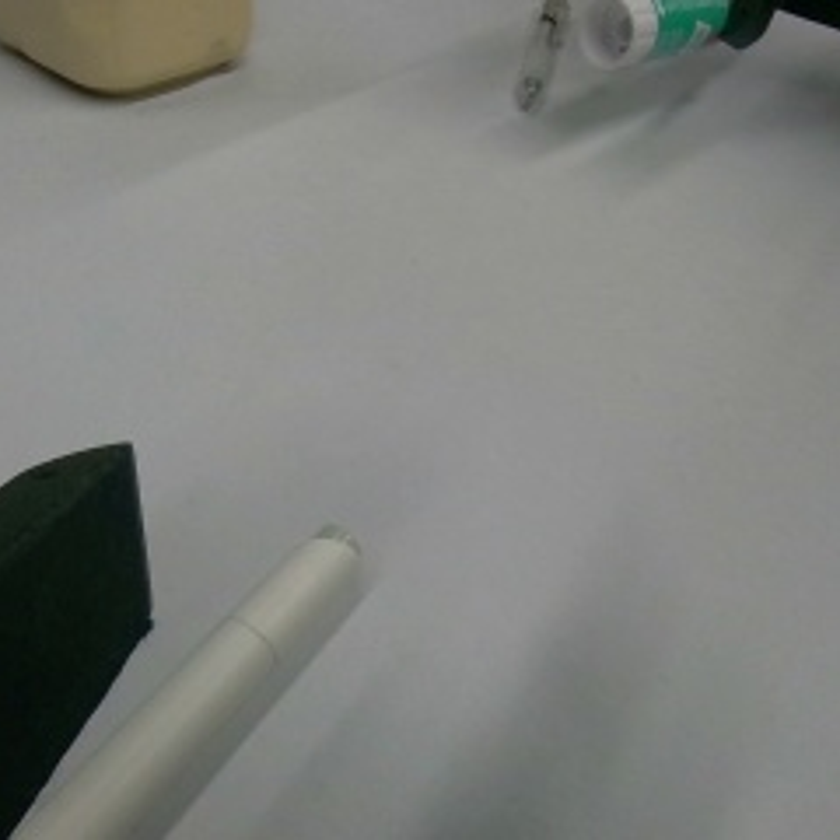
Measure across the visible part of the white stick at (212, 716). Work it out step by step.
True span ≈ 1.7 cm
Edge pixels: (171, 675), (240, 744)
Span in pixels = √((240 − 171)² + (744 − 675)²) = 98 px
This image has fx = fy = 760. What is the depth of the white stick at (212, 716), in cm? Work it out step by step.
Distance = focal length × true span ÷ span in pixels = 760 × 1.7 ÷ 98 = 13.2 cm
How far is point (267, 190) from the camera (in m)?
0.252
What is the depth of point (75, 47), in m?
0.253
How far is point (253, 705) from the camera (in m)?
0.137
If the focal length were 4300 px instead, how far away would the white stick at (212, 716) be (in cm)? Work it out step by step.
Distance = focal length × true span ÷ span in pixels = 4300 × 1.7 ÷ 98 = 74.6 cm
